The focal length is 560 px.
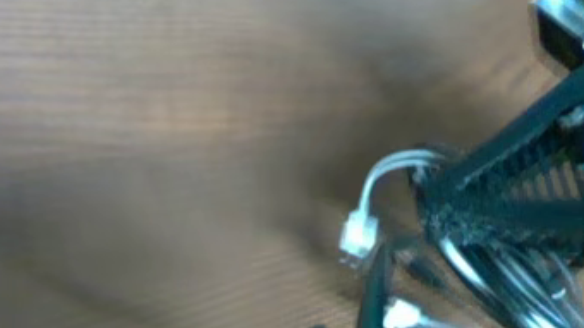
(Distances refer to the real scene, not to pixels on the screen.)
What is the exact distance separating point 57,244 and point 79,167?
4.2 centimetres

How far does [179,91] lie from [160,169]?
5.6cm

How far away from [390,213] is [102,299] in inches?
6.97

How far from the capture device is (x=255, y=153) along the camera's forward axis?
0.340 metres

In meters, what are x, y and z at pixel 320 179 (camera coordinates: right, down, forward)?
(0.019, 0.009, 0.350)

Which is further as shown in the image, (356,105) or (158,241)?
(356,105)

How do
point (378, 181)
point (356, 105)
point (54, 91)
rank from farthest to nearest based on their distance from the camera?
point (356, 105) → point (378, 181) → point (54, 91)

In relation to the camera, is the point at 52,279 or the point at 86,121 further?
the point at 86,121

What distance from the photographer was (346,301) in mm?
310

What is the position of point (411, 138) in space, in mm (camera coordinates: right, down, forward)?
(89, -19, 404)

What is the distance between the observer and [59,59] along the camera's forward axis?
1.061 ft

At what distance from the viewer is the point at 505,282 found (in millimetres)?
209

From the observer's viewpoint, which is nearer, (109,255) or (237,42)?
(109,255)

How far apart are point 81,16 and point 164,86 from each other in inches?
2.52

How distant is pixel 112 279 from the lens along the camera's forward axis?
270 millimetres

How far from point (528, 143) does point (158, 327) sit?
18.2 centimetres

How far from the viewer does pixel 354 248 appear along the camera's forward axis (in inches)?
12.88

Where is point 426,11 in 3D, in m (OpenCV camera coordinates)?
(0.127, -0.144, 0.509)

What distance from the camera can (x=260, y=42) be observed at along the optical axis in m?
0.395

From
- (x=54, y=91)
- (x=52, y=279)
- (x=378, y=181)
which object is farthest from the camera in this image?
(x=378, y=181)

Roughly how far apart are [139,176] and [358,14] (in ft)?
0.801

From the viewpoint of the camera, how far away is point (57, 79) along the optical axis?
31.6cm

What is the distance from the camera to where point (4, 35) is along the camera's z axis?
317 millimetres
